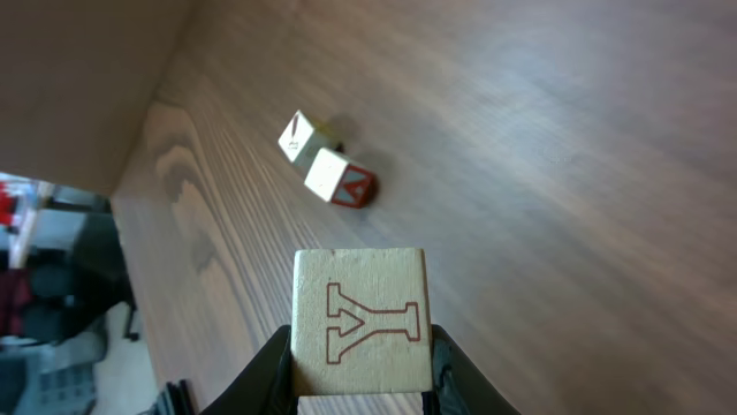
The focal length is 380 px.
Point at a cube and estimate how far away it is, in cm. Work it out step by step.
Position in the image: (339, 180)
Edge pixels: (312, 166), (369, 195)
Size in the image = sqrt((369 - 312)^2 + (195 - 166)^2) = 64 px
True size ≈ 4.4 cm
Distance from the camera = focal length * true size / size in the image = 380 * 4.4 / 64 = 26.1 cm
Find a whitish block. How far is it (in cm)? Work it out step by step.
Position in the image: (362, 341)
Edge pixels: (293, 323), (429, 319)
Size in the image = sqrt((429 - 293)^2 + (323 - 319)^2) = 136 px
True size ≈ 3.0 cm
Distance from the camera = focal length * true size / size in the image = 380 * 3.0 / 136 = 8.4 cm
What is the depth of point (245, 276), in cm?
34.5
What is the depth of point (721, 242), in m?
0.14
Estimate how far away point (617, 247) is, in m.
0.17
